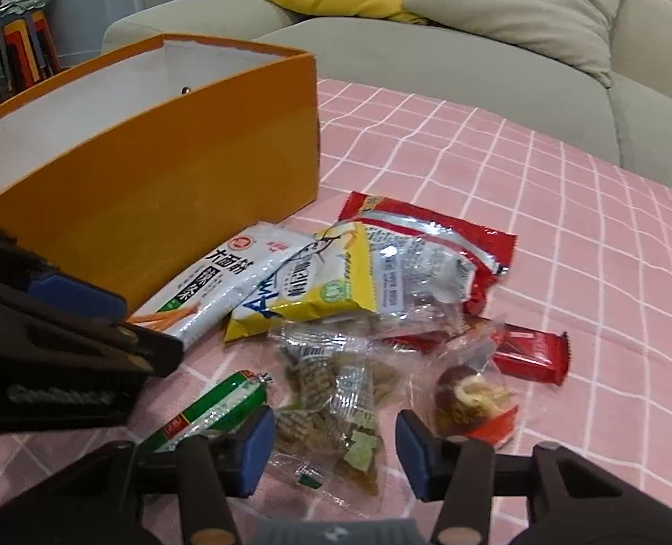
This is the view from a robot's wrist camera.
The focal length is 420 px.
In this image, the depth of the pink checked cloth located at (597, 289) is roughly ten inches.
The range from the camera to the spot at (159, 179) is eight inches.
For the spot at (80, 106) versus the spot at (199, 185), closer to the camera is the spot at (199, 185).
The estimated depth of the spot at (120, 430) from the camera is seven inches.
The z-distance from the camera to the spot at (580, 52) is twenty-five inches.
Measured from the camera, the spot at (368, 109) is seventeen inches away.
